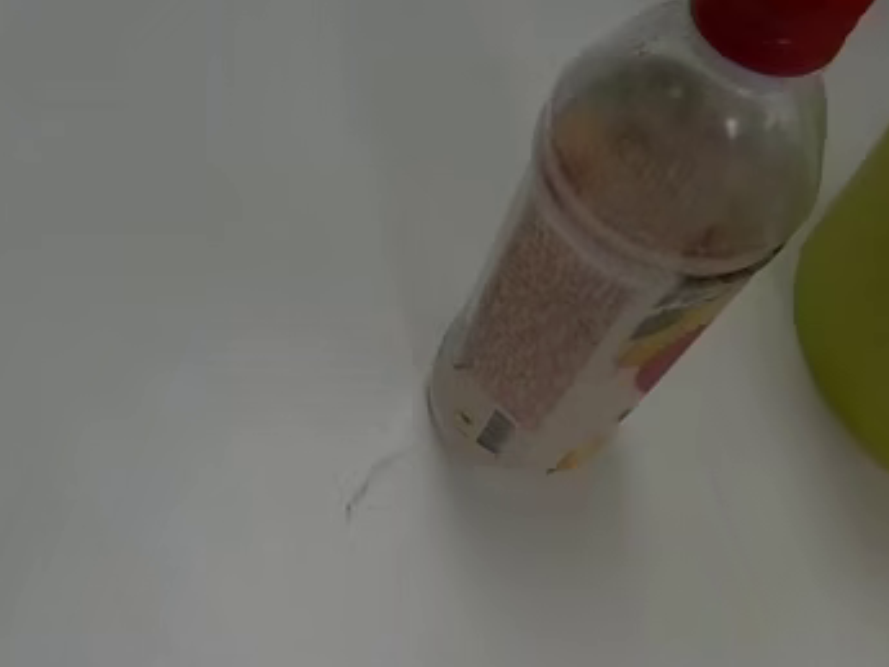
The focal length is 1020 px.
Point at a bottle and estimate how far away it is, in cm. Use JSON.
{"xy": [658, 173], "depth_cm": 21.7}
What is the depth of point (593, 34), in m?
0.445
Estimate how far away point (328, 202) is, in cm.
39.3
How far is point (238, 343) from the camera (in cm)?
36.3
